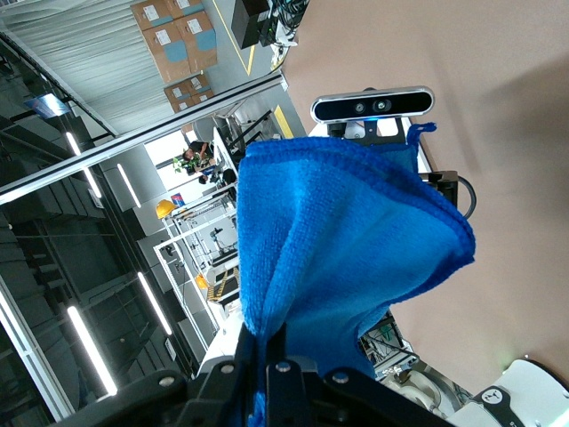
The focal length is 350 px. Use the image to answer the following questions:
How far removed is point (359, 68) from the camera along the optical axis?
30.96 inches

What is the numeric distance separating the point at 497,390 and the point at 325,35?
868mm

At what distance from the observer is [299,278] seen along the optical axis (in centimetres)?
15.4

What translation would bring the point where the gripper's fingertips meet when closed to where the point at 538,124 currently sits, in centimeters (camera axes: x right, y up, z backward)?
(35.0, 18.1, -29.5)

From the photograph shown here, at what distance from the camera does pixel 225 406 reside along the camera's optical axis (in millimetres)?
90

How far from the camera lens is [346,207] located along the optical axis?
0.511 feet

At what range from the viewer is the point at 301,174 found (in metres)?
0.15

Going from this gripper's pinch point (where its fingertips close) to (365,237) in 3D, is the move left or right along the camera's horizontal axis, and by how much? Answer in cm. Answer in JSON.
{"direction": "right", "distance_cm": 4.8}

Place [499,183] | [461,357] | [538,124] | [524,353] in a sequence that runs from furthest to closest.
[461,357]
[524,353]
[499,183]
[538,124]

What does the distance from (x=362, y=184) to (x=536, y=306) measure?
0.63 meters

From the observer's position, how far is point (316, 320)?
16.8 centimetres

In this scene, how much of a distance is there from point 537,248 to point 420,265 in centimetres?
50.6

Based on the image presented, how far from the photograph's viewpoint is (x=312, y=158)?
15.2 cm

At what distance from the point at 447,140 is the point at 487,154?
0.09 meters

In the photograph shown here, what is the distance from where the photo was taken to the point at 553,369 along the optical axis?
635mm

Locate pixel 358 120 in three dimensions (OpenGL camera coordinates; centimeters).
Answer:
(7.1, 9.3, -34.0)

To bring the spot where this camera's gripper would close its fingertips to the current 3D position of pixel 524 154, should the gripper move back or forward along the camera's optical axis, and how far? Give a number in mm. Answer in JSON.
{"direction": "forward", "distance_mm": 333}

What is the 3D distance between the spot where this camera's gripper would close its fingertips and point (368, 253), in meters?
0.07

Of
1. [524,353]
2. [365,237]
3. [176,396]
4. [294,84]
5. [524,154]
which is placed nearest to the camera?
[176,396]

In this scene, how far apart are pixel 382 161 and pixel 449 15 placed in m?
0.49

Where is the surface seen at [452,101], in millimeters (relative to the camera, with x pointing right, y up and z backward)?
(279, 191, -577)

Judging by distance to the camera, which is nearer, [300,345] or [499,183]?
[300,345]

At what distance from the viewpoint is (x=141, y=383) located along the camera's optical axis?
0.11 meters

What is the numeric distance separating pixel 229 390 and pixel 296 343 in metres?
0.07

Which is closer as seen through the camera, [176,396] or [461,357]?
[176,396]

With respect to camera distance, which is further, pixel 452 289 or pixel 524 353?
pixel 452 289

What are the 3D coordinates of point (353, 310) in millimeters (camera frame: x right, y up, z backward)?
(33, -48, -172)
